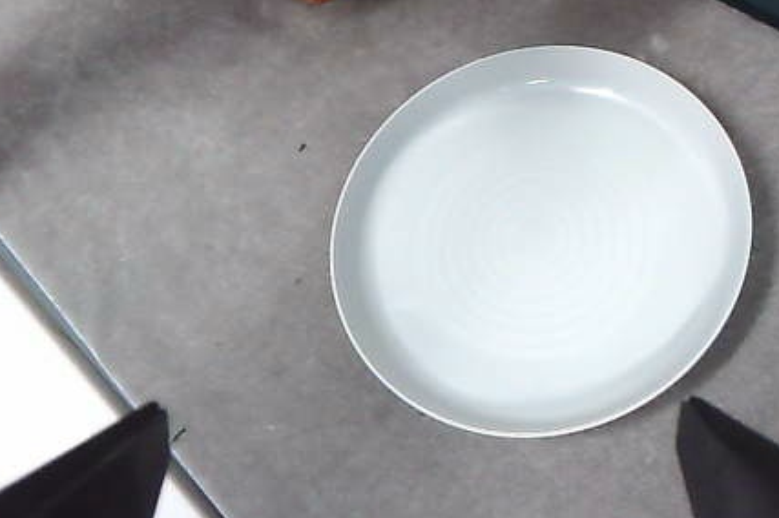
hand lined up w/ the plate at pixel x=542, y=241 to within 44 millimeters?
No
How far must the jaws travel forward to reach the level of the plate? In mm, please. Roughly is fine.
Approximately 241 millimeters
